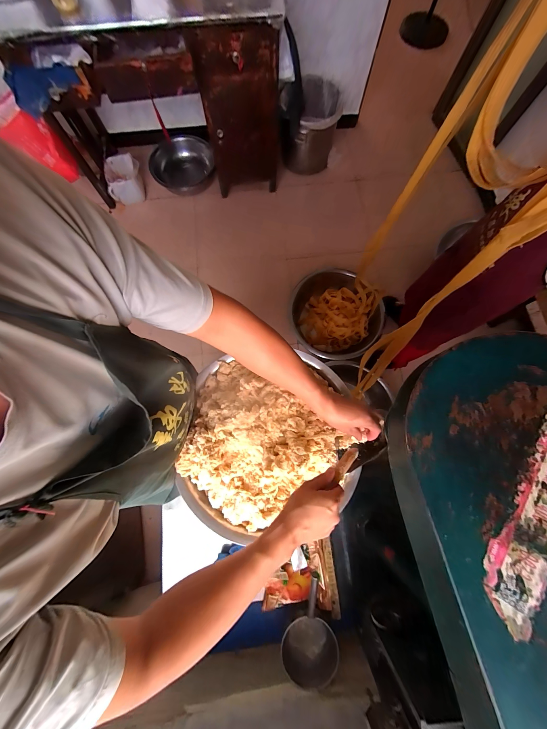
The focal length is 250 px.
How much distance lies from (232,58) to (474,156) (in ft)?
3.99

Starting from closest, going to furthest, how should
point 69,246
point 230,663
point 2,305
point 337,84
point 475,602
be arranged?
1. point 2,305
2. point 69,246
3. point 475,602
4. point 230,663
5. point 337,84

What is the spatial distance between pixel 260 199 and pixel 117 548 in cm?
205.9

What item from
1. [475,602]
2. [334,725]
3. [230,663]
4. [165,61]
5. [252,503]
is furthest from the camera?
[165,61]

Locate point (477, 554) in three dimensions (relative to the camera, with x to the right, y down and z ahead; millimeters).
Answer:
(232, 216, 283)

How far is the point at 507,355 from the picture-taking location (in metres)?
0.32

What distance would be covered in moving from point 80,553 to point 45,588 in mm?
39

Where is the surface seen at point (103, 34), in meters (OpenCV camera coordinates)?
(-0.708, -1.374, 1.036)

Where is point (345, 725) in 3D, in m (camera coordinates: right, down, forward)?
(0.176, 0.887, 0.612)

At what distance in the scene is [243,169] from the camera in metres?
1.62

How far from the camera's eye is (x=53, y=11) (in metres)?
1.07

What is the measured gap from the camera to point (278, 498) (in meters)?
0.57

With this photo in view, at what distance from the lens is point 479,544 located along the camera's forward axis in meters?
0.28

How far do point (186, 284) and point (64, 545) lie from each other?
29.6 cm

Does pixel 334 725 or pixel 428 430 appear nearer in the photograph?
pixel 428 430

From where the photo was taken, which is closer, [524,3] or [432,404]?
[432,404]

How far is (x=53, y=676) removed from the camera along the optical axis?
201mm

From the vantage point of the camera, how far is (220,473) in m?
0.54

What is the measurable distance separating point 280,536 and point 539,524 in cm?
31.5

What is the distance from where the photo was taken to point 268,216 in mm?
1740

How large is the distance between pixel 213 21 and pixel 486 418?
171.7 cm

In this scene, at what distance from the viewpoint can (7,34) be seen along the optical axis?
100.0 cm

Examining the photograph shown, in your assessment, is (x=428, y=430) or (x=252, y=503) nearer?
(x=428, y=430)
